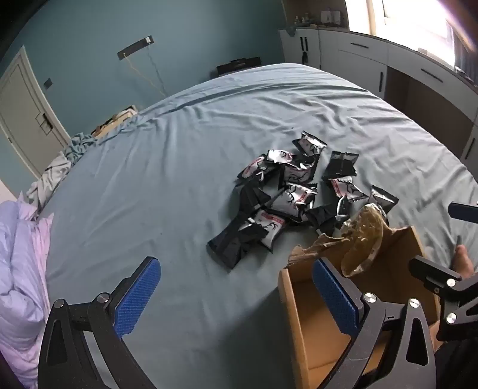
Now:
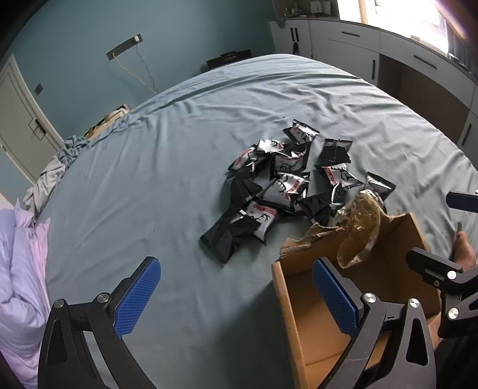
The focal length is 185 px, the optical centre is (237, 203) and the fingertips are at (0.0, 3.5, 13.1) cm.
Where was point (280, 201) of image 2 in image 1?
[288, 211]
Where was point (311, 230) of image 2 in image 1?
[318, 240]
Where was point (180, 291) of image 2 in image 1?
[186, 295]
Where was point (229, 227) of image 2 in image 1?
[237, 234]
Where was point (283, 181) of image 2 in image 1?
[291, 191]
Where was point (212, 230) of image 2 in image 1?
[220, 236]
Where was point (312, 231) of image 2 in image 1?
[319, 241]
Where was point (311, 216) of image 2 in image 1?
[317, 227]
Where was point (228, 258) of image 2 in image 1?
[234, 264]
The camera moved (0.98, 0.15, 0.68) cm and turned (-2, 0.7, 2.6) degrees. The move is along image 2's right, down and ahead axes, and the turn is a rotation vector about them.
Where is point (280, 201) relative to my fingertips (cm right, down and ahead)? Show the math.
Same point in image 1: (288, 211)
Lens distortion: small
With the camera's turn undone = (288, 211) rotated by (2, -0.7, -2.6) degrees = (286, 202)
Shift in x = 286 - 280 = 6 px, too small to triangulate
Estimated depth ~ 23.8 cm
Right of the camera ~ 5.7 cm
Down from the camera ~ -0.3 cm
Offset = (right, down, depth) - fingertips = (5.7, -0.3, 23.8) - (0.0, 3.5, 13.1) = (5.7, -3.8, 10.7) cm
Between the fingers? no
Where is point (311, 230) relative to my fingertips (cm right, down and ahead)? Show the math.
Same point in image 1: (318, 240)
Lens distortion: small
With the camera's turn undone = (318, 240) rotated by (2, -0.7, -2.6) degrees = (316, 230)
Shift in x = 316 - 311 = 5 px, too small to triangulate
Estimated depth ~ 15.2 cm
Right of the camera ~ 6.5 cm
Down from the camera ~ 2.3 cm
Offset = (right, down, depth) - fingertips = (6.5, 2.3, 15.2) - (0.0, 3.5, 13.1) = (6.5, -1.2, 2.1) cm
Between the fingers? no
